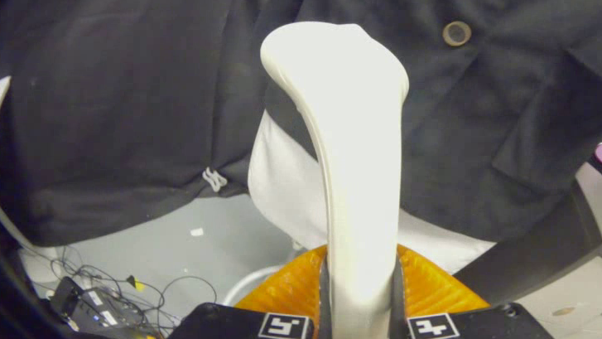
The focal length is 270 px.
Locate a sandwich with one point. Not visible.
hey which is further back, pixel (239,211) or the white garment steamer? Pixel (239,211).
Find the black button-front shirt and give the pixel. (491,53)
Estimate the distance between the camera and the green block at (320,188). No green block in view.
